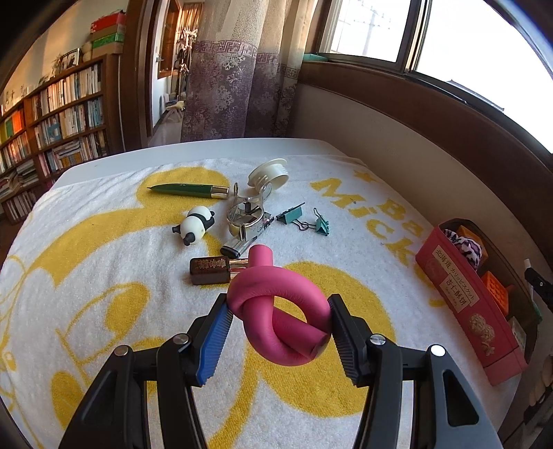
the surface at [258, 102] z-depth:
69.5 cm
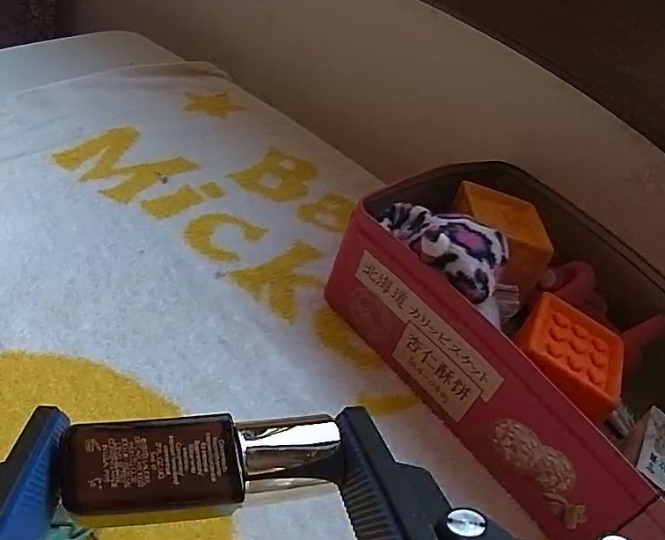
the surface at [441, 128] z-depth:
40.8 cm
